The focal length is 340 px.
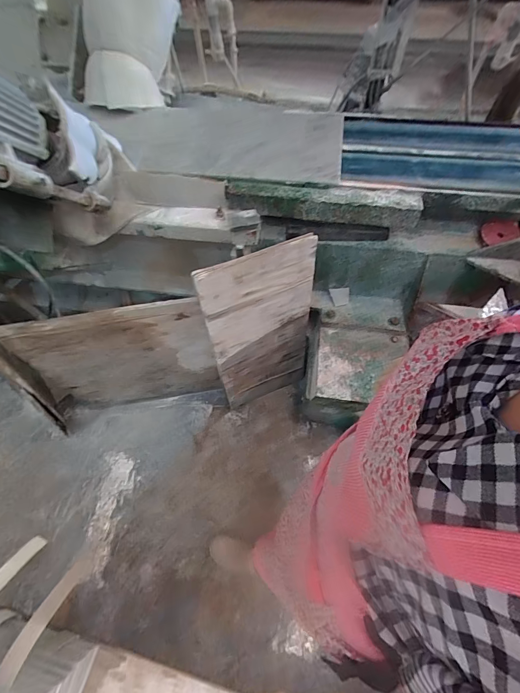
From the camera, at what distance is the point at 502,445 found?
0.17 m

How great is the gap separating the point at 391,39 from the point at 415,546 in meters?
1.15

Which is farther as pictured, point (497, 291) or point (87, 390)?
point (87, 390)

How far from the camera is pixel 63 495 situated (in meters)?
1.16

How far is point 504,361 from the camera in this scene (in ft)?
0.73

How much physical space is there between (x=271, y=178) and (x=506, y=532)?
0.82 metres

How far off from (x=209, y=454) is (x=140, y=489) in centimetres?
26.0

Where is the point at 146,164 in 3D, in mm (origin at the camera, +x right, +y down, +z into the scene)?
(-298, -477, 878)

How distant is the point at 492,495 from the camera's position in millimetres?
164

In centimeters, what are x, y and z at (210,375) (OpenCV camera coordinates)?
(-18.2, 10.5, 123.7)

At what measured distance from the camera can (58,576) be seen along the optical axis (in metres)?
1.03

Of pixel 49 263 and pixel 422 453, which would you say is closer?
pixel 422 453

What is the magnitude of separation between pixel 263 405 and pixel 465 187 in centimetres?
93.2

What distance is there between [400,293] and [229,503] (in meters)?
0.89

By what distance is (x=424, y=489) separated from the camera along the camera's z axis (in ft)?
0.64

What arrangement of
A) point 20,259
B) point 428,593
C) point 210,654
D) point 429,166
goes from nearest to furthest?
point 428,593, point 20,259, point 429,166, point 210,654

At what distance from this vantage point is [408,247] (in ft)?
2.99

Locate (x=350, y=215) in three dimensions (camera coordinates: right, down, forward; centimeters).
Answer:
(21.8, -31.8, 81.1)

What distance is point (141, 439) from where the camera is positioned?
126.3cm

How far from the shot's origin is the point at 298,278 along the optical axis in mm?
890

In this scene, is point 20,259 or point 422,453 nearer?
point 422,453

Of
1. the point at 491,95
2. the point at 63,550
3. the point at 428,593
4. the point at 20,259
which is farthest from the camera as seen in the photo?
the point at 491,95

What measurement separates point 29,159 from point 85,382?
68.8cm
